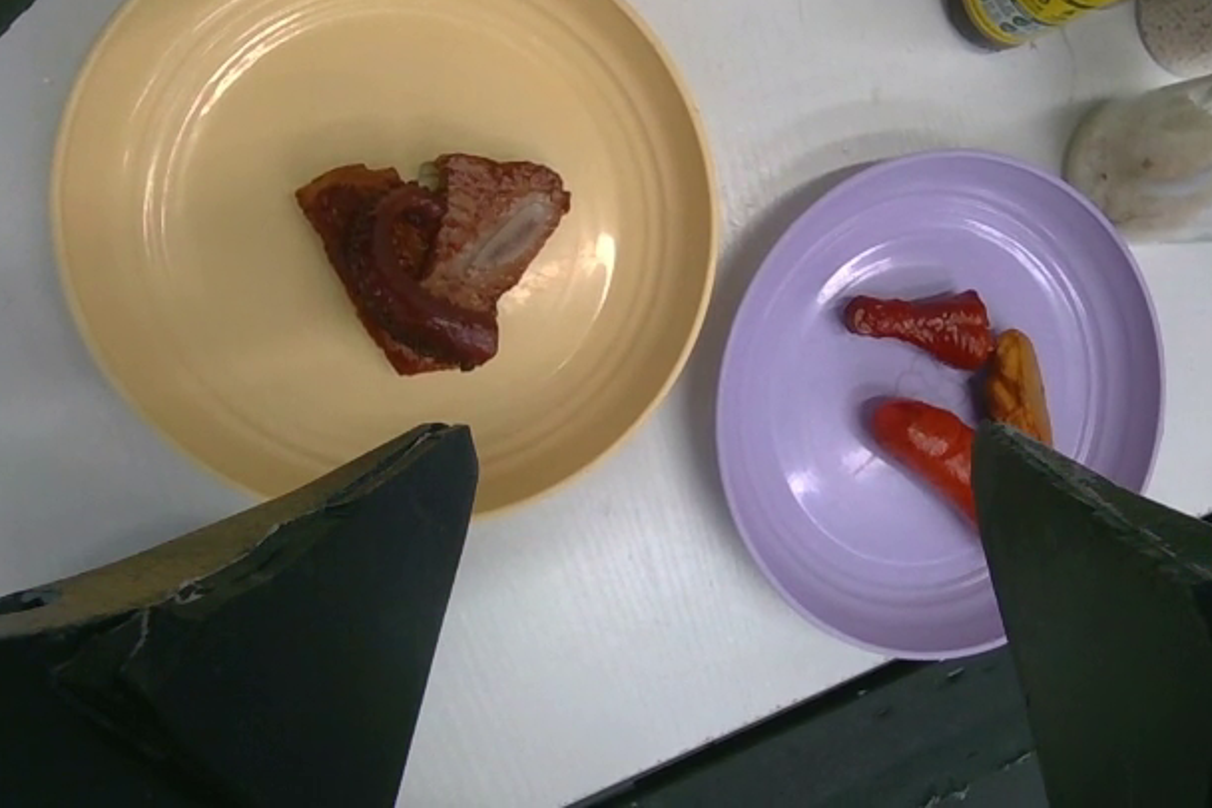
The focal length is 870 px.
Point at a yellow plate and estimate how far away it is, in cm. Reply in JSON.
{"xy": [371, 30], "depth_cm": 28.4}
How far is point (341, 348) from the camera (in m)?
0.289
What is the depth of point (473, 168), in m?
0.283
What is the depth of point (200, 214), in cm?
27.1
